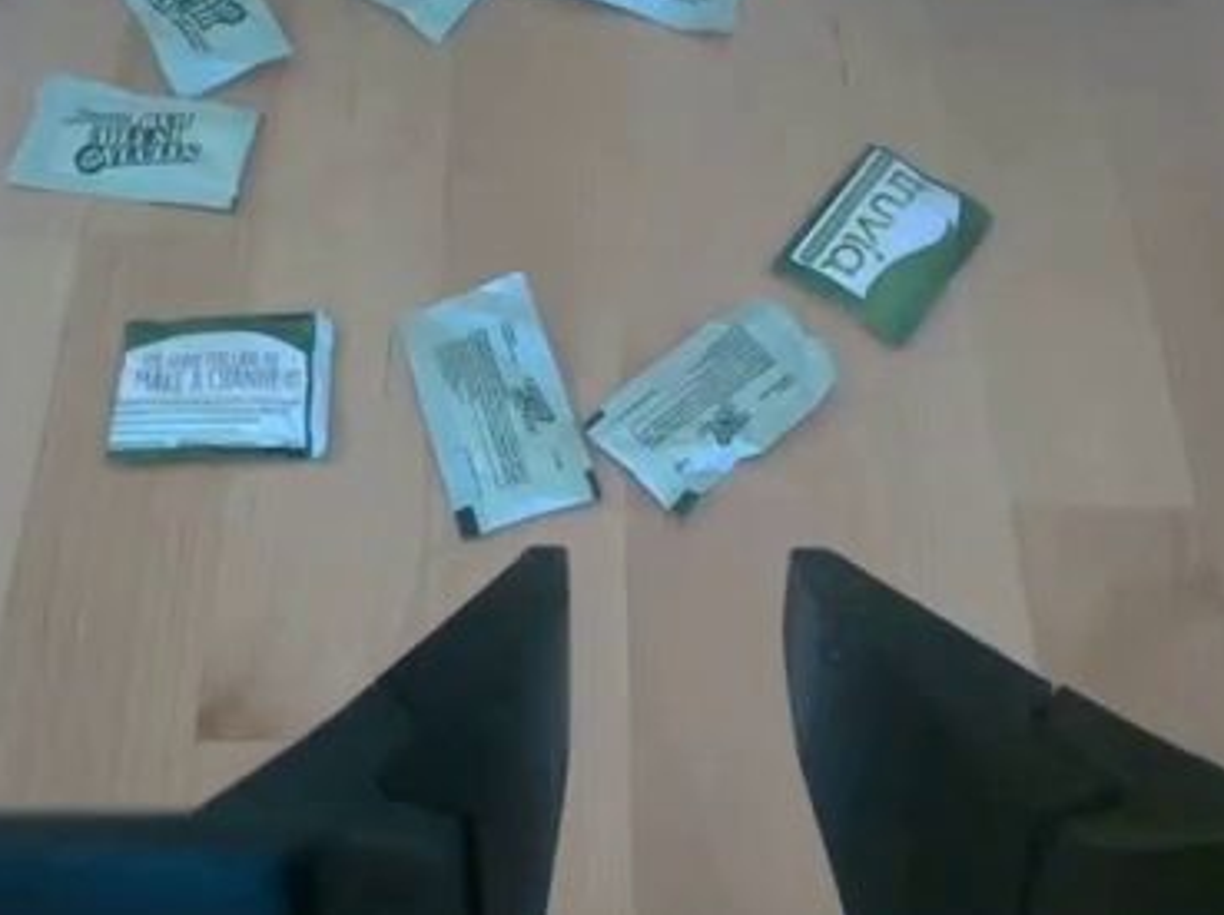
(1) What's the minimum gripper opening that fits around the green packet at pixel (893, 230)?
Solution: Around 1.5 inches, I'd say.
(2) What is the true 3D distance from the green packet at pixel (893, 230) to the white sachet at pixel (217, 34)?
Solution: Somewhere around 7.8 inches.
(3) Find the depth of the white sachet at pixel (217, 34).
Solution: About 12.1 inches from the camera.
